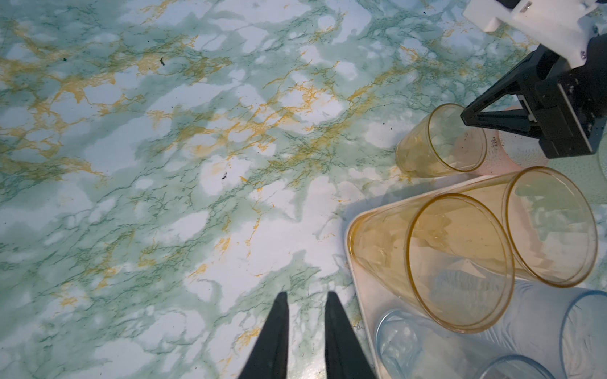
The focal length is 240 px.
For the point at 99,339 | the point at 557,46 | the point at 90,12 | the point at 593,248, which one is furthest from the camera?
the point at 90,12

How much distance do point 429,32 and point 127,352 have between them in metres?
0.542

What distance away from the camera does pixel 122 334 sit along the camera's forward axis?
25.5cm

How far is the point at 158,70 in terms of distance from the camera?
0.290m

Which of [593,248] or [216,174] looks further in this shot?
[216,174]

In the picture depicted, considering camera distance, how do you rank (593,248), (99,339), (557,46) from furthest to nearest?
(99,339) → (593,248) → (557,46)

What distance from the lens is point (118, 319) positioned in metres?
0.256

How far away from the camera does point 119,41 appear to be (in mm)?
286

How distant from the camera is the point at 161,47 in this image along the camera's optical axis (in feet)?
0.963

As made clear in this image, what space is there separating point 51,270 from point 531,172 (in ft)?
1.436

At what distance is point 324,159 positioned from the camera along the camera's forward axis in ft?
1.021

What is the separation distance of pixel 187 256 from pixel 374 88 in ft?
1.016

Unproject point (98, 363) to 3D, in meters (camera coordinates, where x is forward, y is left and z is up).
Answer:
(0.250, 0.194, -0.151)

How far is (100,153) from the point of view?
0.884 feet

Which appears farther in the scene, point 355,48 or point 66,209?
point 355,48

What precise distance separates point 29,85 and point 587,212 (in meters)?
0.549

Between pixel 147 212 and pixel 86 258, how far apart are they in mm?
66

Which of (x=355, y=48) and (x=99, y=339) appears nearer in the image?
(x=99, y=339)

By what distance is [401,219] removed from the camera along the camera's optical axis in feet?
0.592

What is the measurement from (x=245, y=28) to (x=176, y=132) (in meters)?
0.160

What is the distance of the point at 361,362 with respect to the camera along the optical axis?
0.219 ft

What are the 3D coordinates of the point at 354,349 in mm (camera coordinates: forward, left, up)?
(70, -14, -40)

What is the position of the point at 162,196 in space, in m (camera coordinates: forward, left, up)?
(0.275, 0.156, -0.005)
